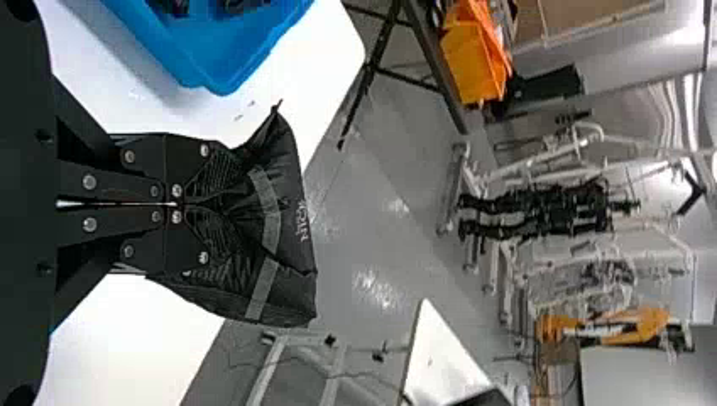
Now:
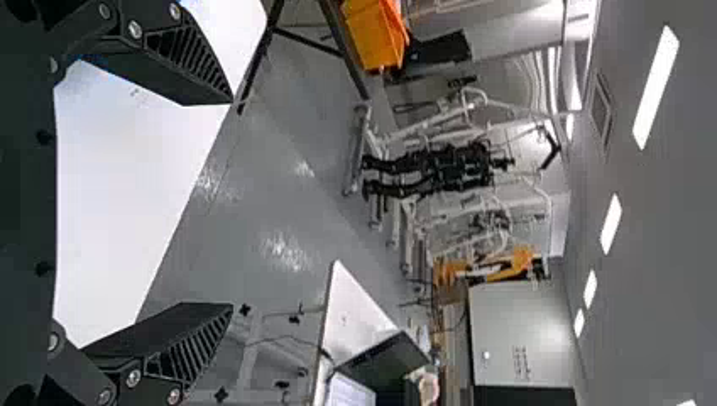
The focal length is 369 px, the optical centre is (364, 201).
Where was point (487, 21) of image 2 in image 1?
[604, 52]
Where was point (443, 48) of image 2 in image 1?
[551, 83]
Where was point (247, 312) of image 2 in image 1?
[332, 343]
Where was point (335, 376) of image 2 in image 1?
out of view
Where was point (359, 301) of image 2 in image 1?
[448, 347]
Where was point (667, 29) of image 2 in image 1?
out of view
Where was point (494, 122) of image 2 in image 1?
[612, 160]
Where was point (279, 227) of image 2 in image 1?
[371, 262]
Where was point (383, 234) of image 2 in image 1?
[479, 277]
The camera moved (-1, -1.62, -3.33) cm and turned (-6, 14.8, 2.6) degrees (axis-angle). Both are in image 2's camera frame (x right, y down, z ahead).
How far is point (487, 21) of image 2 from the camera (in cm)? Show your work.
Same point in image 1: (604, 52)
Lens distortion: small
Without the rotation = (604, 52) rotated by (6, -14.8, -2.6) degrees = (486, 18)
Shift in y = 18 - 21 = -3 px, too small to triangulate
Depth ≈ 466.2 cm
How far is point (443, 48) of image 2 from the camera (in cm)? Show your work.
Same point in image 1: (551, 83)
Lens distortion: small
Without the rotation = (551, 83) rotated by (6, -14.8, -2.6) degrees = (442, 45)
Shift in y = 45 - 48 = -3 px, too small to triangulate
Depth ≈ 484.1 cm
